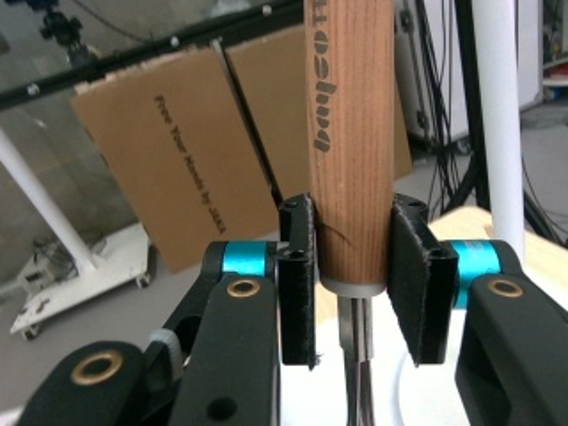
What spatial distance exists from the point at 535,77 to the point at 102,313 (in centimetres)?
267.5

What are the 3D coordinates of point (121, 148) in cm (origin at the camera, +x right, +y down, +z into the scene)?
(-69.6, -28.0, 171.1)

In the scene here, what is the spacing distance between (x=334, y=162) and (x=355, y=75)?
0.78 inches

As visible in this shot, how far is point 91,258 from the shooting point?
2211 mm

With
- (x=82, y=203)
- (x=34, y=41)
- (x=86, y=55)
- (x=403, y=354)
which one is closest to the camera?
(x=403, y=354)

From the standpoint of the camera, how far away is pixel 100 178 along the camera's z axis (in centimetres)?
246.3

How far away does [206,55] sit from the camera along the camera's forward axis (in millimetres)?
1659

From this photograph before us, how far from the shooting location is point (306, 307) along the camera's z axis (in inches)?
3.12

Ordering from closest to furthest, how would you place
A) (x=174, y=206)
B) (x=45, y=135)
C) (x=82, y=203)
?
(x=174, y=206) < (x=45, y=135) < (x=82, y=203)

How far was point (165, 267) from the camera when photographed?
6.961 feet

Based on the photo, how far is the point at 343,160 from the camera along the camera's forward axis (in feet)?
0.29

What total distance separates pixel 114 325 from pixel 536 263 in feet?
6.00

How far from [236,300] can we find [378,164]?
47mm

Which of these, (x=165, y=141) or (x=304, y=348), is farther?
(x=165, y=141)

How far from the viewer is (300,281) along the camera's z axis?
78 millimetres

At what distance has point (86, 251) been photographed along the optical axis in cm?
219.0

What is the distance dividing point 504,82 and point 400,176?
78.28 inches

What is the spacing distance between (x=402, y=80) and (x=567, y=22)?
1.23 metres

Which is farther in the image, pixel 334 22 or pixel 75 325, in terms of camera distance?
pixel 75 325

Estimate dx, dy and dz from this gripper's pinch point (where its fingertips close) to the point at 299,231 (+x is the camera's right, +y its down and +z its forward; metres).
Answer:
(-0.013, -0.002, -0.025)

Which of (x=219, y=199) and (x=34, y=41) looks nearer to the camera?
(x=219, y=199)

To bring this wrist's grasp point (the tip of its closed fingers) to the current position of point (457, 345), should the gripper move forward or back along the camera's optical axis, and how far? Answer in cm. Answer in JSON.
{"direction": "forward", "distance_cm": 26.3}

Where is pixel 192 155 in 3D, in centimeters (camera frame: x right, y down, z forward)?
(-41.5, -26.5, 180.2)

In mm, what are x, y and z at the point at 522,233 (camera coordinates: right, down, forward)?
(153, 13, 235)

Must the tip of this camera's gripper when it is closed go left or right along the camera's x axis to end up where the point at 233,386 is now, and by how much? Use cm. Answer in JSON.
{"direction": "left", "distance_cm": 2.3}

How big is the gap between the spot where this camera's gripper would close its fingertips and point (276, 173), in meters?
1.82

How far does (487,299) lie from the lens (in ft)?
0.21
